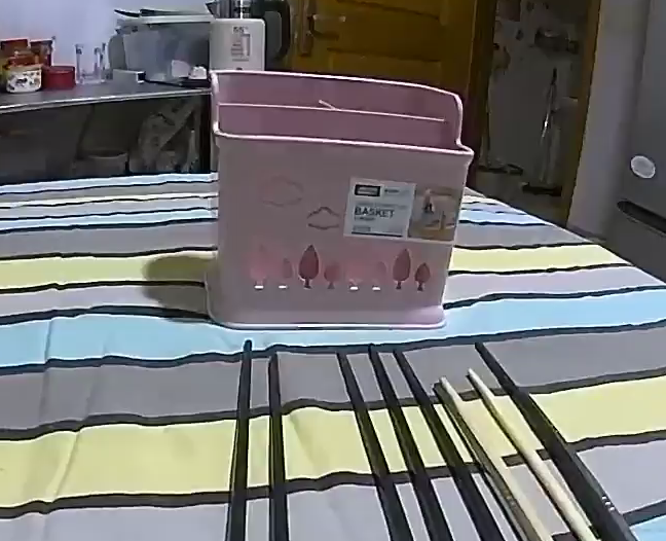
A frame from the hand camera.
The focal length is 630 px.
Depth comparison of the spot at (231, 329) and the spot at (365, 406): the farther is the spot at (231, 329).
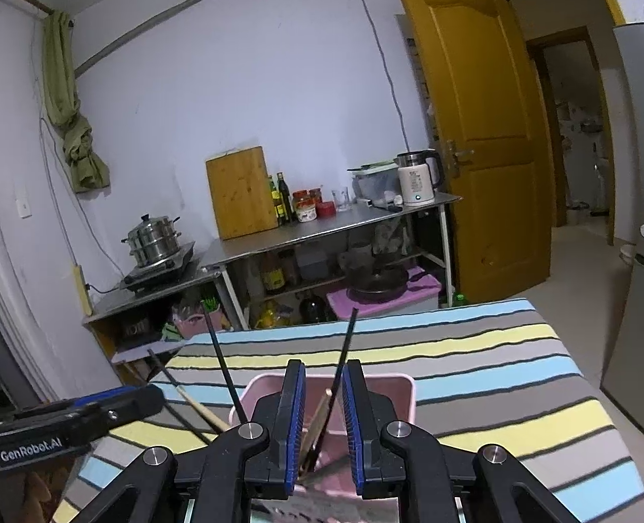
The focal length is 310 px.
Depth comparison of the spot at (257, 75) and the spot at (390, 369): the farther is the spot at (257, 75).
